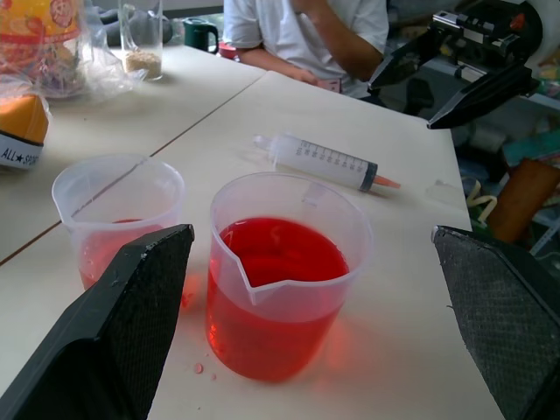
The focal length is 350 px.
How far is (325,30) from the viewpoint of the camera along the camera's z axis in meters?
0.909

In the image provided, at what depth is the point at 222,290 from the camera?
182 millimetres

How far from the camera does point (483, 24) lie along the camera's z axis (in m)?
0.248

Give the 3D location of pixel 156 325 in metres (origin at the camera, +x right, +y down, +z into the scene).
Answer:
(-0.026, 0.024, 0.074)

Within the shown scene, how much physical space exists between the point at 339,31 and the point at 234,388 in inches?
36.87

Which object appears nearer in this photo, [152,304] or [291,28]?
[152,304]

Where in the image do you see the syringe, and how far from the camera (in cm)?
(325, 161), 40.7 cm

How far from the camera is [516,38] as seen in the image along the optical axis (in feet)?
0.790

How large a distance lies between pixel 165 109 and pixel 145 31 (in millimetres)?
146

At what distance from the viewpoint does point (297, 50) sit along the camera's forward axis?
3.228ft

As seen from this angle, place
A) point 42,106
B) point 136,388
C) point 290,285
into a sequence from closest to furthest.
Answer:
point 136,388 → point 290,285 → point 42,106

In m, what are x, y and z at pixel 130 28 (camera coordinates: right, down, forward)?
(-0.224, -0.279, 0.515)

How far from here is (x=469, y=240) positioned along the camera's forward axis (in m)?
0.081

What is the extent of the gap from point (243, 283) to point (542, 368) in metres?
0.122

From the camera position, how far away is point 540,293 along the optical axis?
2.44 inches

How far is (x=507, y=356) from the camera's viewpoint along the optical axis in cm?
6.8

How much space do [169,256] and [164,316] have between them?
0.014 m

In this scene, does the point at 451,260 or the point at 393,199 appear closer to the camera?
the point at 451,260
